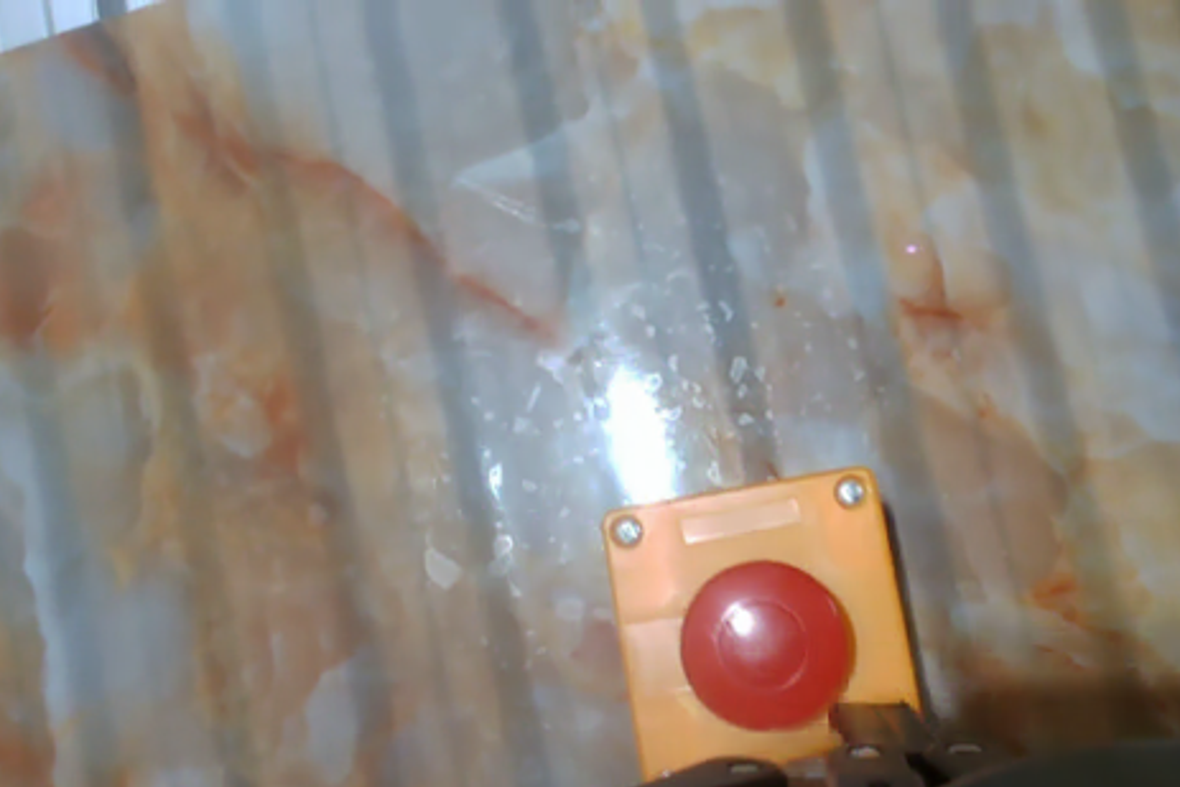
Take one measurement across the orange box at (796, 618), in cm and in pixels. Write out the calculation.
Real size ≈ 7.1 cm
Endpoints: (623, 649), (899, 600)
Size in pixels = √((899 − 623)² + (649 − 600)²) = 280 px
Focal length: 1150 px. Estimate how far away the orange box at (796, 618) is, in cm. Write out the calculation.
Distance from the camera = focal length × real size / size in pixels = 1150 × 7.1 / 280 = 29.2 cm
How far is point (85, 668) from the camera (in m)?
0.372
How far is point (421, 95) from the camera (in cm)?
37.9
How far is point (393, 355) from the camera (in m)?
0.372
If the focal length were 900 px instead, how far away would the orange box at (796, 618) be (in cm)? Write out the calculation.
Distance from the camera = focal length × real size / size in pixels = 900 × 7.1 / 280 = 22.8 cm
